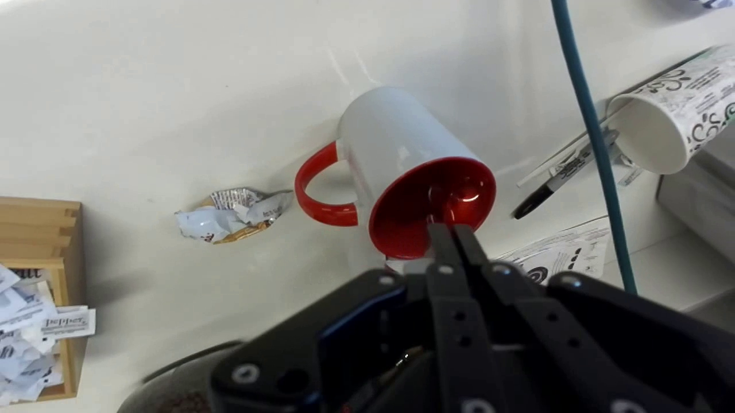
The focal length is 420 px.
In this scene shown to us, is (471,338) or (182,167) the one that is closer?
(471,338)

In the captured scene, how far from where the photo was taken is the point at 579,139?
43.2 cm

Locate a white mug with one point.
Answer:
(402, 129)

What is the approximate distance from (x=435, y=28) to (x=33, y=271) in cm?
32.0

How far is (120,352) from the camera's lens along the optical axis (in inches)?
17.31

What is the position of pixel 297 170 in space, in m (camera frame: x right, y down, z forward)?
(-0.061, -0.032, 0.355)

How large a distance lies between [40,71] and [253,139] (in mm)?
132

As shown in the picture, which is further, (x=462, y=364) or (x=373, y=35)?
(x=373, y=35)

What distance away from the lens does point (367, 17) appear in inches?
11.35

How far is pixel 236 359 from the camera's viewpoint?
8.9cm

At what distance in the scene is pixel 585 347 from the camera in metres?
0.09

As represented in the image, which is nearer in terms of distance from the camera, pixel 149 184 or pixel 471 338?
pixel 471 338

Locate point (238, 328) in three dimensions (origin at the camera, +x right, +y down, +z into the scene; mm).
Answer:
(-148, 136, 474)

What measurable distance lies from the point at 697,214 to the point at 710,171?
6.0cm

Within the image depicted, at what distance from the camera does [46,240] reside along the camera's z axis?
0.915ft

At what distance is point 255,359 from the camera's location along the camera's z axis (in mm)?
89

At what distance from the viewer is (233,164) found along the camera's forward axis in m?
0.33

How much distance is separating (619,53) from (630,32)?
0.69 inches
